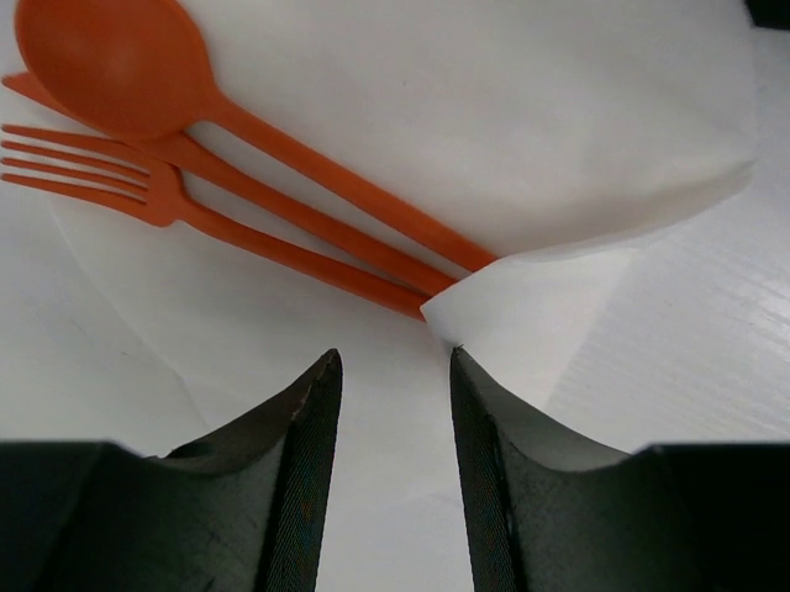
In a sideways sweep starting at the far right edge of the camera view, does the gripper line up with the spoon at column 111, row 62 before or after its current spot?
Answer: after
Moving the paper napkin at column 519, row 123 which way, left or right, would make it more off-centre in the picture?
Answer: right
